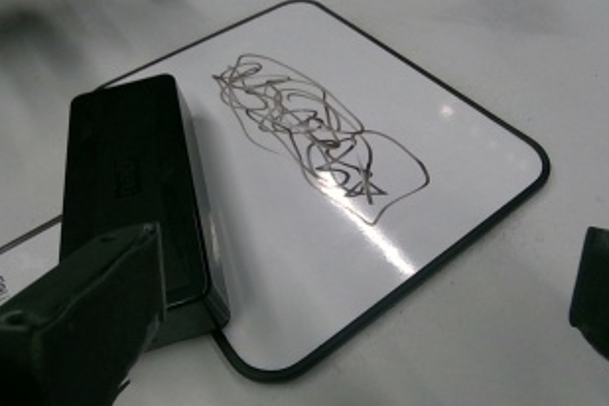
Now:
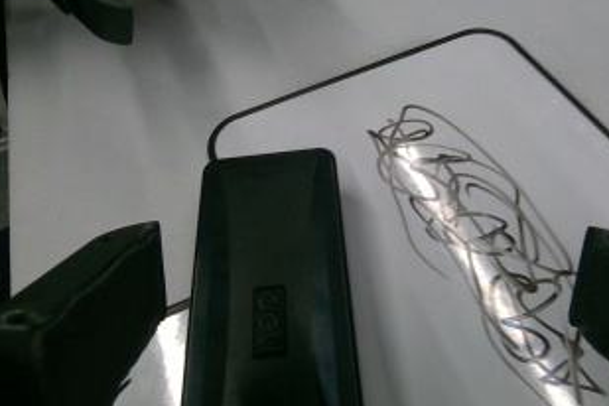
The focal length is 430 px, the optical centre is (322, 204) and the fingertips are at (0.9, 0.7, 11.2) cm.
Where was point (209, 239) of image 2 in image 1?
[79, 137]
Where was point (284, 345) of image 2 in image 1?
[139, 187]
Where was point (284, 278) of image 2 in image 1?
[137, 152]
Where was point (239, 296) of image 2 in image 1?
[103, 166]
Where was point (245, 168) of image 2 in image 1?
[105, 94]
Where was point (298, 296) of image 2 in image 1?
[148, 160]
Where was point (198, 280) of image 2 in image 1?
[71, 161]
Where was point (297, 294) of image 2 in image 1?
[147, 159]
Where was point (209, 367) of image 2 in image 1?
[83, 209]
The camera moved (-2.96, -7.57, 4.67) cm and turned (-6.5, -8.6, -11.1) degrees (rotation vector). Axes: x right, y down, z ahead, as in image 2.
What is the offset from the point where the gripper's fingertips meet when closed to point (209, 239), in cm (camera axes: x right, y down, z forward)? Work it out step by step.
Match in image 1: (79, 137)
Lens distortion: small
Corrected for the turn = (79, 137) rotated by (6.5, 8.6, 11.1) degrees = (173, 54)
Disparity in y = 54 − 239 = -185 px
Pixels from centre = 54 − 204 = -150 px
Depth = (focal length × move down − pixels from centre × move ahead) ÷ disparity = (430 × (-7.57) − (-150) × 4.67) ÷ (-185) = (-3255.1 − (-700.5)) ÷ (-185) = -2554.6 ÷ (-185) = 13.8 cm
Right of the camera = (x − centre x) × depth ÷ focal length = (209 − 322) × 13.8 ÷ 430 = -3.6 cm
Down from the camera = (y − centre y) × depth ÷ focal length = (239 − 204) × 13.8 ÷ 430 = 1.1 cm
Offset = (right, down, depth) − fingertips = (-3.6, 1.1, 13.8) − (0.9, 0.7, 11.2) = (-4.5, 0.4, 2.6) cm
Between the fingers? no
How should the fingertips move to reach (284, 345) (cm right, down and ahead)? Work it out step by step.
Match in image 1: (139, 187)
Lens distortion: small
Corrected for the turn = (139, 187) rotated by (6.5, 8.6, 11.1) degrees = (220, 112)
Disparity in y = 112 − 345 = -233 px
Pixels from centre = 112 − 204 = -92 px
Depth = (focal length × move down − pixels from centre × move ahead) ÷ disparity = (430 × (-7.57) − (-92) × 4.67) ÷ (-233) = (-3255.1 − (-429.64)) ÷ (-233) = -2825.46 ÷ (-233) = 12.1 cm
Right of the camera = (x − centre x) × depth ÷ focal length = (284 − 322) × 12.1 ÷ 430 = -1.1 cm
Down from the camera = (y − centre y) × depth ÷ focal length = (345 − 204) × 12.1 ÷ 430 = 4.0 cm
Offset = (right, down, depth) − fingertips = (-1.1, 4.0, 12.1) − (0.9, 0.7, 11.2) = (-2.0, 3.3, 0.9) cm
Between the fingers? no
